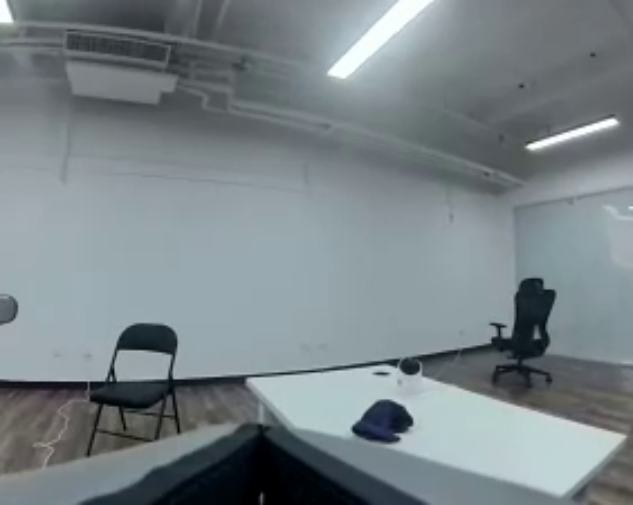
Now determine: the cloth or the surface at (402,171), which is farther from the camera? surface at (402,171)
Point to the table. (521,458)
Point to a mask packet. Not in the image.
Which is closer to where the photo was taken from, the surface at (57,239) or the surface at (542,270)? surface at (57,239)
